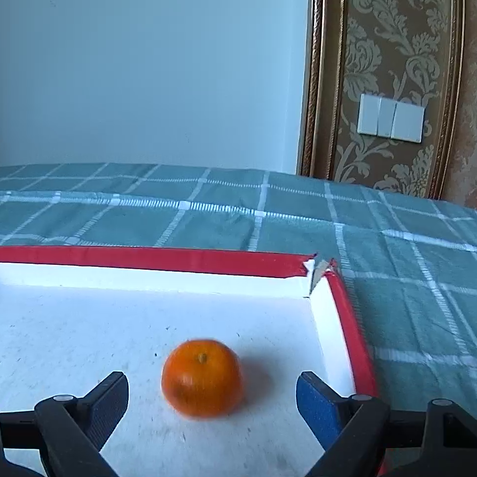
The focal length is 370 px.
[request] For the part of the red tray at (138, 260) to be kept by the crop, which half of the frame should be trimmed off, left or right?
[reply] right
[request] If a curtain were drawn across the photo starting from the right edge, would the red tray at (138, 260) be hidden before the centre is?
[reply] no
